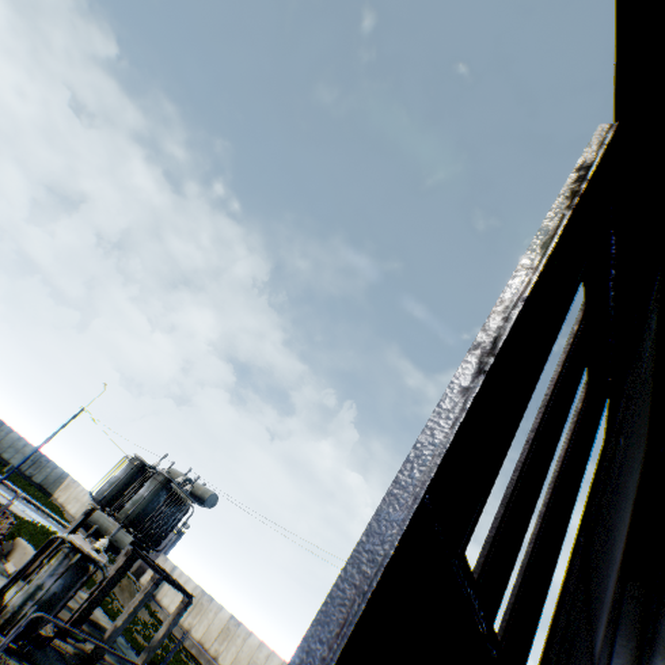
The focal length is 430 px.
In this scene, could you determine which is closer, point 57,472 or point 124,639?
point 124,639

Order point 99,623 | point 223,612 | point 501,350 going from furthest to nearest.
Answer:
1. point 223,612
2. point 99,623
3. point 501,350

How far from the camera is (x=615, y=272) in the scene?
263 inches

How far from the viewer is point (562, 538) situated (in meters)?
6.24

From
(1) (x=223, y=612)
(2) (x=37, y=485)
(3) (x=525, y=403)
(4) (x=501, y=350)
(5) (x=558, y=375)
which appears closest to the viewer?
(4) (x=501, y=350)

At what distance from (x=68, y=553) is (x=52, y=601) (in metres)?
1.33

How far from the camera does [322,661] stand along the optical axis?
2071mm

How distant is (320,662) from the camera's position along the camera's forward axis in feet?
6.79

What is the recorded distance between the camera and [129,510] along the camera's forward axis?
64.2 ft

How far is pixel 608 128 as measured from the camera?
213 inches

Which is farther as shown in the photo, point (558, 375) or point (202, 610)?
point (202, 610)

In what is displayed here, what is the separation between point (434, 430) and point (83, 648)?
2104cm

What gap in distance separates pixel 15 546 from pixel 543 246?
25658mm

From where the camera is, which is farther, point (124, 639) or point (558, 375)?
point (124, 639)

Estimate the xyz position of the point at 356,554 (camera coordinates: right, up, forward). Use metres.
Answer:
(0.14, -1.25, 2.42)

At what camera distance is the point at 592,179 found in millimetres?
5053

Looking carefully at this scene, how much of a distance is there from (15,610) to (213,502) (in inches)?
400

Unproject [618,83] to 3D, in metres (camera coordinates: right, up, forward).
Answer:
(3.41, 2.95, 5.19)

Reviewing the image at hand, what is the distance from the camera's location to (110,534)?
16.4m

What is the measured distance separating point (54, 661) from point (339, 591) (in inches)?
684

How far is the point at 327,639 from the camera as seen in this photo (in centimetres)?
214

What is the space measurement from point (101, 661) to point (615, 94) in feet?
76.7

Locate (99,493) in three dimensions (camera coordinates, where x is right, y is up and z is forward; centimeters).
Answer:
(-1133, -790, 2118)
